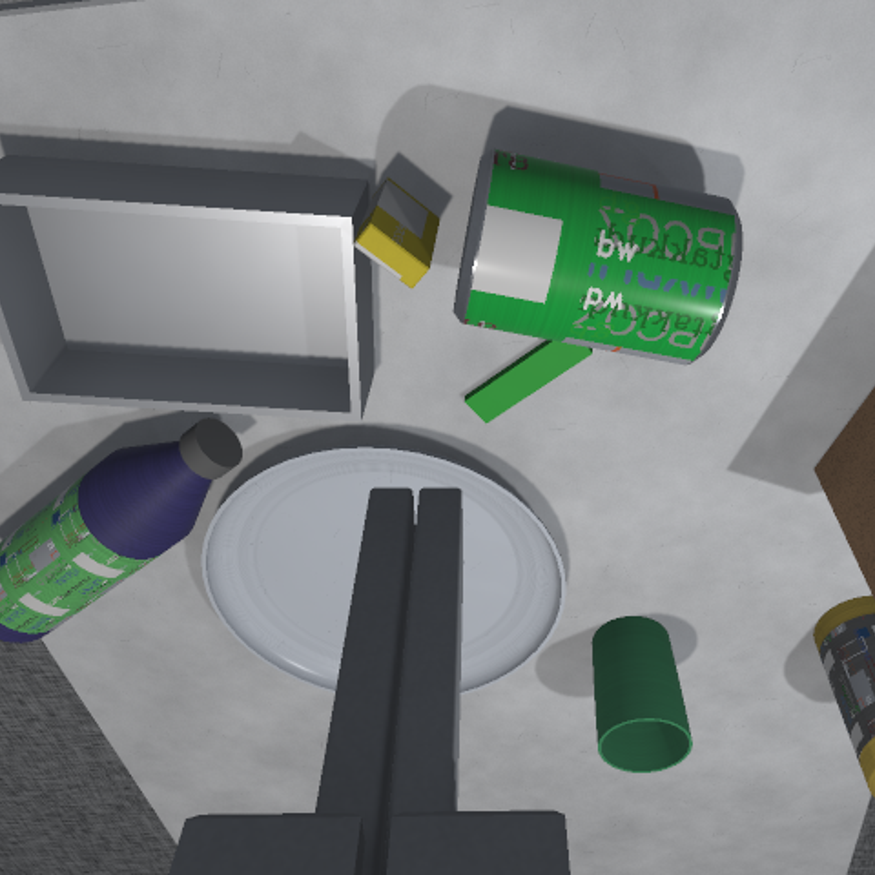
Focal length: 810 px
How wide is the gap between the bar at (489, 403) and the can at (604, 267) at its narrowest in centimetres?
2.2 centimeters

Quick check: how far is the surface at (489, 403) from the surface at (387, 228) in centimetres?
13.0 centimeters

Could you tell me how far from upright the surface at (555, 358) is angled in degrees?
90 degrees

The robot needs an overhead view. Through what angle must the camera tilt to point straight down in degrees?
37 degrees

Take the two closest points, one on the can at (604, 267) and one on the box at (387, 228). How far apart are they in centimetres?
1.3 centimeters

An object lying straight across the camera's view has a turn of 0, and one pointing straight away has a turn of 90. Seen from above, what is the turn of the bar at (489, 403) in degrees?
42 degrees

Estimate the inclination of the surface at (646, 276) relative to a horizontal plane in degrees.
20 degrees

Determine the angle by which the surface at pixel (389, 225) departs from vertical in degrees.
1 degree

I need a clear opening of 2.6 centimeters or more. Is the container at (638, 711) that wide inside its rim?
Yes

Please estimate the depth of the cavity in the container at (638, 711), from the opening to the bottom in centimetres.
7.8 centimeters

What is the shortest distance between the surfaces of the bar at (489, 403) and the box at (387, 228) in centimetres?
8.1 centimeters

